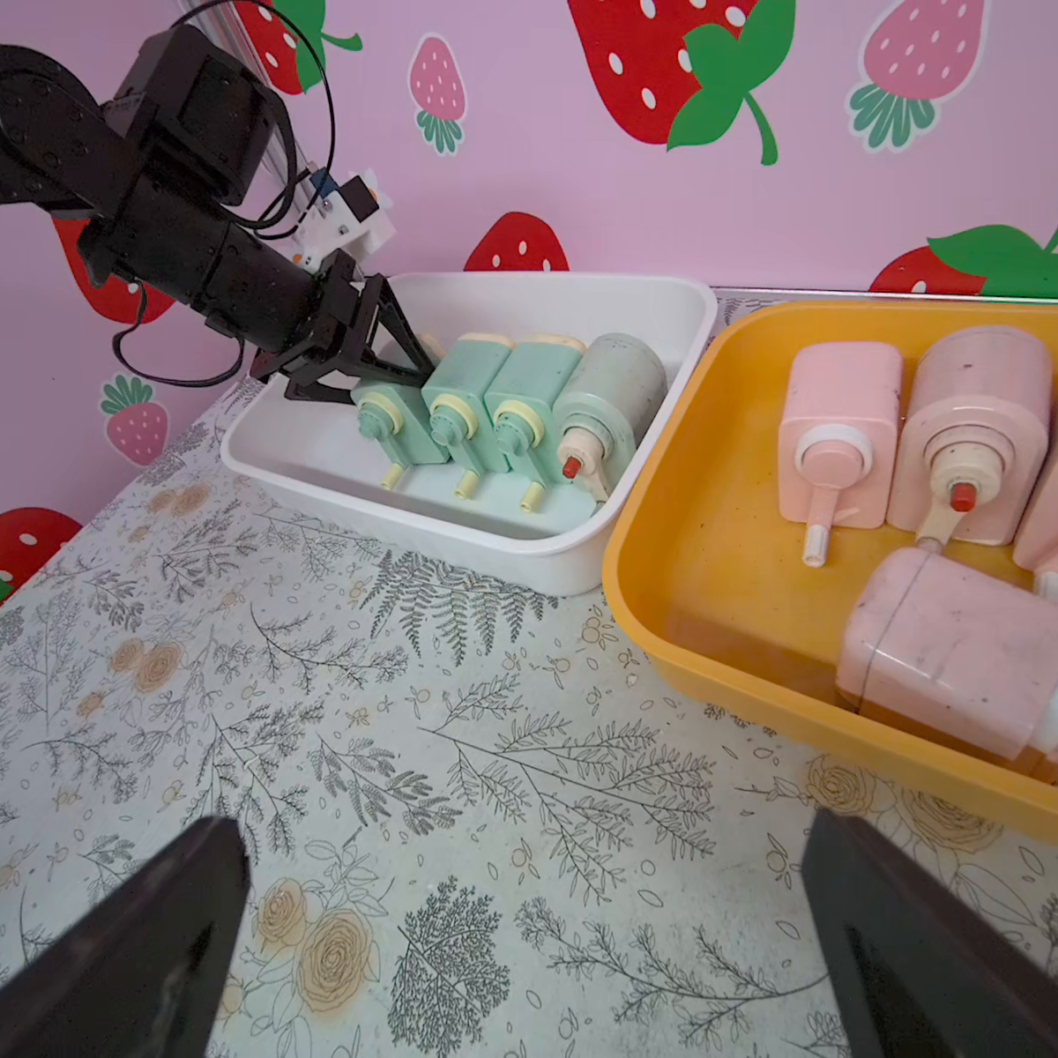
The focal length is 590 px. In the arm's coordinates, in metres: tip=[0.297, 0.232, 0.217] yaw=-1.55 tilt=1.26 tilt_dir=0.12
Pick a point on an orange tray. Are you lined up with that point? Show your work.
Orange tray: pixel (692, 605)
Where the gripper would land if lowered vertically: (671, 1035)
Error right in the picture ≈ 0.043 m
Error up in the picture ≈ 0.180 m
Picture right, in the arm's axes = (cos(yaw), sin(yaw)) = (cos(-1.55), sin(-1.55)) = (0.021, -1.000)
Picture up, in the arm's axes = (-sin(yaw), cos(yaw)) = (1.000, 0.021)
Move = error right · picture right + error up · picture up = 0.043 · (0.021, -1.000) + 0.180 · (1.000, 0.021) = (0.181, -0.039) m
New position = tip + move = (0.297, 0.232) + (0.181, -0.039) = (0.478, 0.193) m
Distance to move = √(0.181² + (-0.039)²) = 0.185 m
Lined up (within 0.02 m)? 0.185 ≥ 0.02, so no
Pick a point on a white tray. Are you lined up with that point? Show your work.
White tray: pixel (419, 536)
Where the gripper would land if lowered vertically: (671, 1035)
Error right in the picture ≈ -0.115 m
Error up in the picture ≈ 0.230 m
Picture right, in the arm's axes = (cos(yaw), sin(yaw)) = (cos(-1.55), sin(-1.55)) = (0.021, -1.000)
Picture up, in the arm's axes = (-sin(yaw), cos(yaw)) = (1.000, 0.021)
Move = error right · picture right + error up · picture up = -0.115 · (0.021, -1.000) + 0.230 · (1.000, 0.021) = (0.228, 0.120) m
New position = tip + move = (0.297, 0.232) + (0.228, 0.120) = (0.525, 0.352) m
Distance to move = √(0.228² + 0.120²) = 0.258 m
Lined up (within 0.02 m)? 0.258 ≥ 0.02, so no
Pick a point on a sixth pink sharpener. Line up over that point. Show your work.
Sixth pink sharpener: pixel (959, 651)
Where the gripper would land if lowered vertically: (671, 1035)
Error right in the picture ≈ 0.126 m
Error up in the picture ≈ 0.088 m
Picture right, in the arm's axes = (cos(yaw), sin(yaw)) = (cos(-1.55), sin(-1.55)) = (0.021, -1.000)
Picture up, in the arm's axes = (-sin(yaw), cos(yaw)) = (1.000, 0.021)
Move = error right · picture right + error up · picture up = 0.126 · (0.021, -1.000) + 0.088 · (1.000, 0.021) = (0.091, -0.124) m
New position = tip + move = (0.297, 0.232) + (0.091, -0.124) = (0.388, 0.108) m
Distance to move = √(0.091² + (-0.124)²) = 0.154 m
Lined up before the move (within 0.02 m)? 0.154 ≥ 0.02, so no
